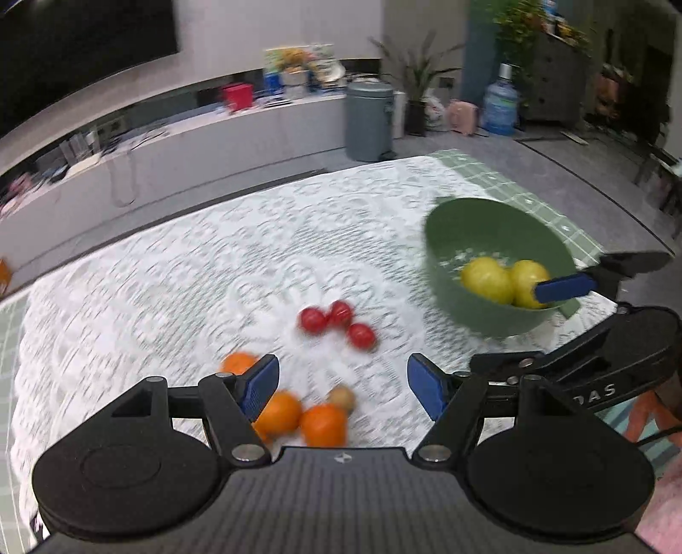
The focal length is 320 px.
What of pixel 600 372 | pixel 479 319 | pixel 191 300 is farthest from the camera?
pixel 191 300

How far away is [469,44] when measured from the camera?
1.75m

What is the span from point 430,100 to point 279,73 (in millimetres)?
1005

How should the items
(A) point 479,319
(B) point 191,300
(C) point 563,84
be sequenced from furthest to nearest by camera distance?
(C) point 563,84, (B) point 191,300, (A) point 479,319

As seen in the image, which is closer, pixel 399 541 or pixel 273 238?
pixel 399 541

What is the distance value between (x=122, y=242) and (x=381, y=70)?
1.91 meters

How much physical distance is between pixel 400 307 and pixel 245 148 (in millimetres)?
1398

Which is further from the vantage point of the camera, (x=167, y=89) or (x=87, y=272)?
(x=167, y=89)

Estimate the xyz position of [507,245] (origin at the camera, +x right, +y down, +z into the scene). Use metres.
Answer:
(0.232, -0.056, 0.404)

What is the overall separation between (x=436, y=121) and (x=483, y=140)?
0.37m

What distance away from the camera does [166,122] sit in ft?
4.48

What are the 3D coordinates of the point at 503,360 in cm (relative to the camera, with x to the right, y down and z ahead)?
(9.0, 4.2, 16.0)

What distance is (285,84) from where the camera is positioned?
1.45 m

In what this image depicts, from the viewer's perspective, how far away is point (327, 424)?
234mm

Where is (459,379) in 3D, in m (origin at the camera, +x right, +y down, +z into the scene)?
(0.041, 0.033, 0.103)

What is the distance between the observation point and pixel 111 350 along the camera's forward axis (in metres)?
0.32

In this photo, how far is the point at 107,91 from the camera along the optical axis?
3.402 feet

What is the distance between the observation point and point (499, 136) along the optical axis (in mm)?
2019

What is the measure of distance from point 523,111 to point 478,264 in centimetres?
261.3

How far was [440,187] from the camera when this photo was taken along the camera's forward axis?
22.47 inches

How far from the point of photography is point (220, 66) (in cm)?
128.4

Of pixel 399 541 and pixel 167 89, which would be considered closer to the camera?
pixel 399 541

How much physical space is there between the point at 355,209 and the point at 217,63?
4.734ft
